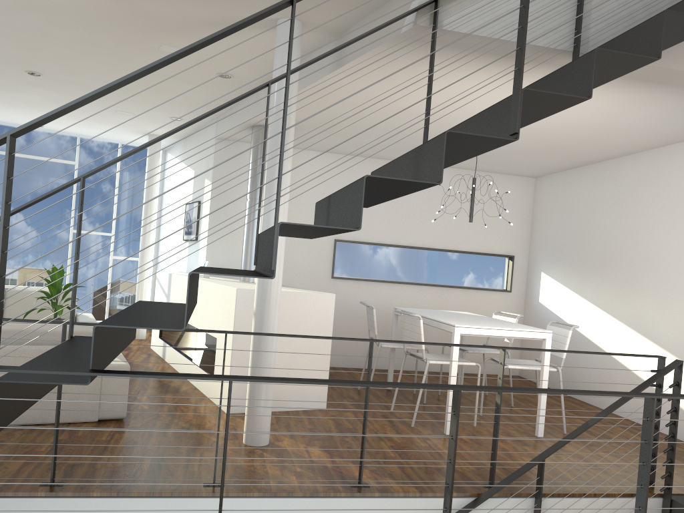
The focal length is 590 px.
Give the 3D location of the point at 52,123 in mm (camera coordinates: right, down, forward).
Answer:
(-3301, -1696, 6750)

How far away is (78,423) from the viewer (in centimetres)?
347

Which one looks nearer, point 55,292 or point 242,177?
point 55,292

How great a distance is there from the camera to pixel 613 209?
5206mm

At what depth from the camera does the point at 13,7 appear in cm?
347

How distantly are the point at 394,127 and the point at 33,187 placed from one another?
493 centimetres

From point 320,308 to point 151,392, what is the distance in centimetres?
142

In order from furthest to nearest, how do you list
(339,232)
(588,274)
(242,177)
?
(242,177), (588,274), (339,232)

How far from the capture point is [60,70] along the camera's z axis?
4663 millimetres

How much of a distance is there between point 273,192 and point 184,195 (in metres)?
3.82

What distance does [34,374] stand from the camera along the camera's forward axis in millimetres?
1705

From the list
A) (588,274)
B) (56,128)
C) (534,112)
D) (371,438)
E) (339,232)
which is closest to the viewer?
(339,232)

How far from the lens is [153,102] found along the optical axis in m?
5.43

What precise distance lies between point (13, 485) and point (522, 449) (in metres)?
2.80

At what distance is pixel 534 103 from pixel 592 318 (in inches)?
152

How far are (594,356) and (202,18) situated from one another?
4.23 metres

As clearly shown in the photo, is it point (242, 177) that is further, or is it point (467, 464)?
point (242, 177)

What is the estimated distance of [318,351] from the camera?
4.27 metres

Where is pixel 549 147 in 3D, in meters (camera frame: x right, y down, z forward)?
(1.76, -1.06, 5.02)

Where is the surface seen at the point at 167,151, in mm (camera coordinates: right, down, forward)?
(-2305, -1590, 7843)

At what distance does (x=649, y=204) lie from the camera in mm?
4773

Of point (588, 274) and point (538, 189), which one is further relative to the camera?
point (538, 189)

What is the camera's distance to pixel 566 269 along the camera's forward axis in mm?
5842
